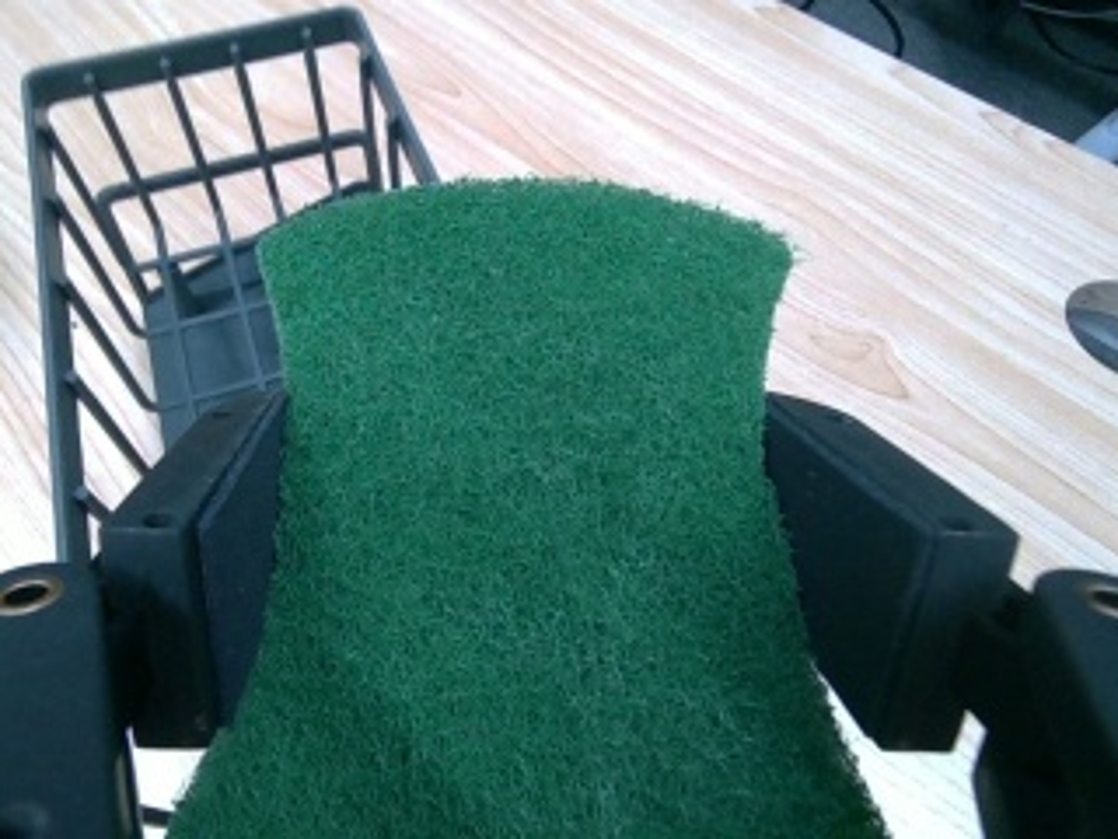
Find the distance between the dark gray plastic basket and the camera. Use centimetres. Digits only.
18.8
